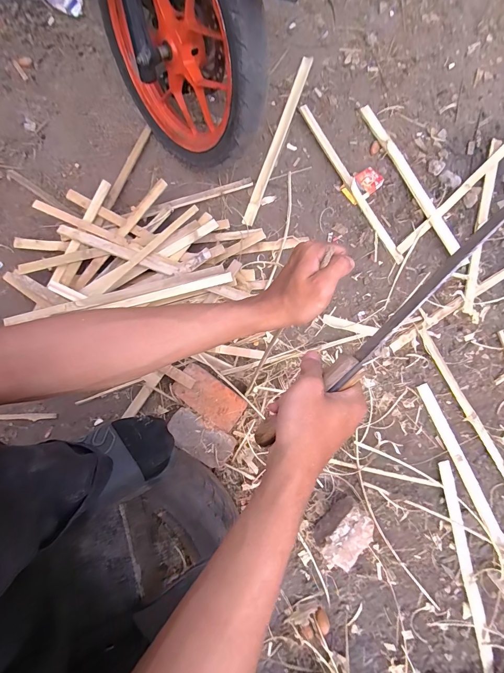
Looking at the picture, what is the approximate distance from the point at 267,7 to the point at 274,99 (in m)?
0.271

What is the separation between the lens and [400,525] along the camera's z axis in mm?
739

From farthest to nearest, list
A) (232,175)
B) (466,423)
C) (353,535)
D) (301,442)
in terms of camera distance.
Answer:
(232,175) > (466,423) > (353,535) > (301,442)

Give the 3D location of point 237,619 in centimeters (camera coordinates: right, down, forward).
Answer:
(-1.0, 19.0, 21.1)

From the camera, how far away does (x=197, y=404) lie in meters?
0.747

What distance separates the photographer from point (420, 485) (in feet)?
2.466

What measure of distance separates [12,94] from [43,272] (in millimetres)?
606

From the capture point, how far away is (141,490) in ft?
1.566

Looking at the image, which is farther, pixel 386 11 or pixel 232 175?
pixel 386 11

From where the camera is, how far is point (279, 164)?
894 millimetres

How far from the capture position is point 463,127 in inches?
36.51

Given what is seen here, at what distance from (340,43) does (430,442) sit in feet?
3.875

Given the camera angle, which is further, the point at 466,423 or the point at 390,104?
the point at 390,104

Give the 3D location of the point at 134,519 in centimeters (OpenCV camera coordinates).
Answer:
(-19.0, 29.5, 50.9)

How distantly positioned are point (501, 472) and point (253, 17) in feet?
3.528

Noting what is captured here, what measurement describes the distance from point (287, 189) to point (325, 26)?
0.568 m

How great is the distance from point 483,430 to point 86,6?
5.445ft

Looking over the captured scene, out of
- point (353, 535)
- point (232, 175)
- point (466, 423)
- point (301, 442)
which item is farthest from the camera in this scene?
point (232, 175)

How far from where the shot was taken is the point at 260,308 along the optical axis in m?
0.348

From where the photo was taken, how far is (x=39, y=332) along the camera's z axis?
281 mm

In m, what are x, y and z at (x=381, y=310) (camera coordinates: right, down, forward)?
(0.336, -0.069, 0.819)

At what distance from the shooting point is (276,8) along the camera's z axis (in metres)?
0.948

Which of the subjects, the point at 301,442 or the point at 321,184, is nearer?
the point at 301,442
